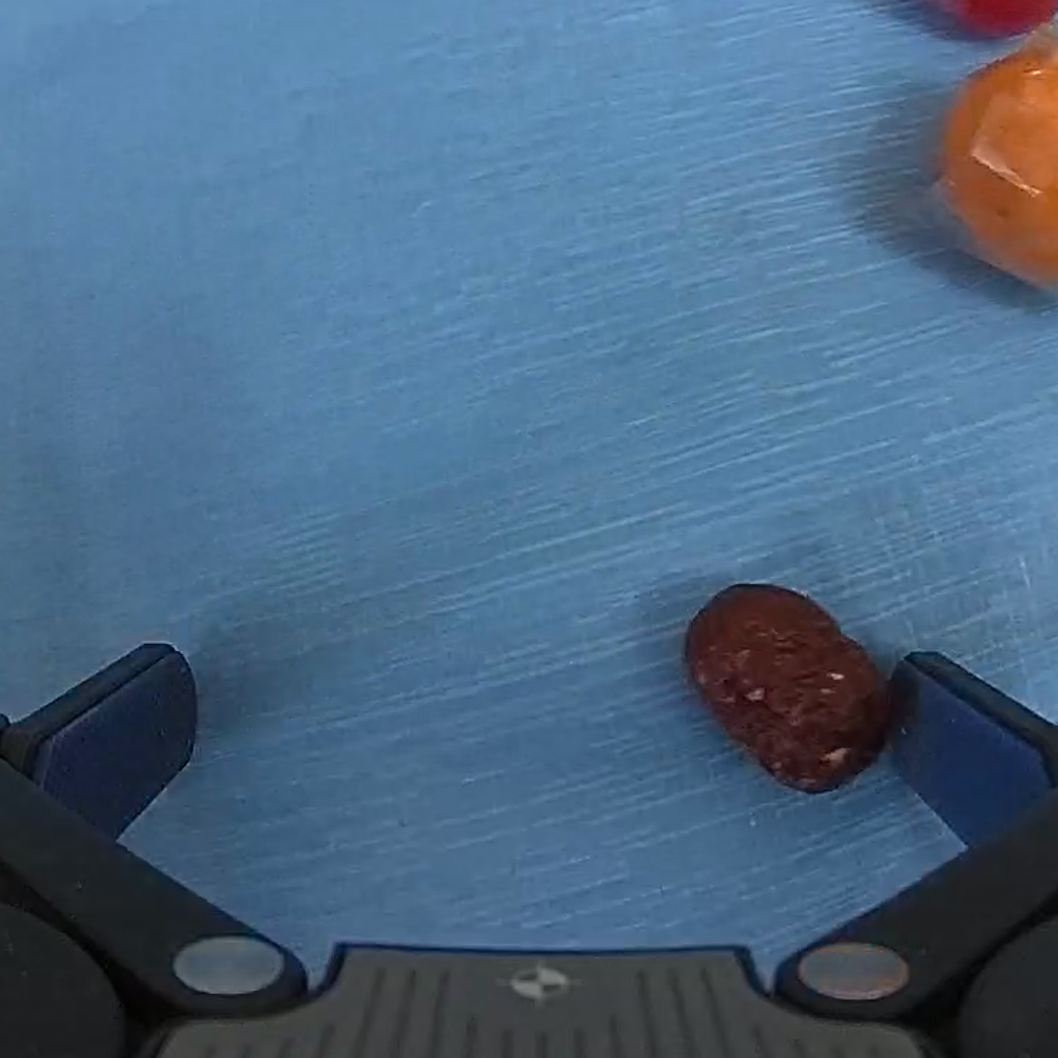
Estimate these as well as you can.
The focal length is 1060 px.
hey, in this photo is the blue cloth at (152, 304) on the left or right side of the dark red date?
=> left
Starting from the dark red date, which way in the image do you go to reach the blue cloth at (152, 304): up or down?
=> up
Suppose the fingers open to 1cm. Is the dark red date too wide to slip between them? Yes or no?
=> yes
